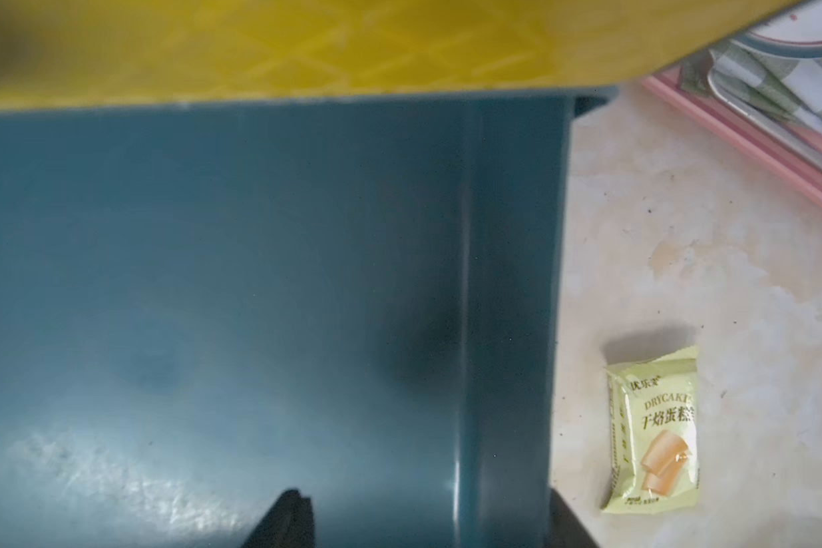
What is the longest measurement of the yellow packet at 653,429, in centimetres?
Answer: 7.7 cm
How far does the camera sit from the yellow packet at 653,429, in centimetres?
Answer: 22.7 cm
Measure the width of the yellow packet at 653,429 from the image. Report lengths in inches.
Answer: 1.7 in
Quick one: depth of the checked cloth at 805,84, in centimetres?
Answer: 21.9 cm
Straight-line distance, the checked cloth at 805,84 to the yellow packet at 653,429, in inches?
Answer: 6.9 in
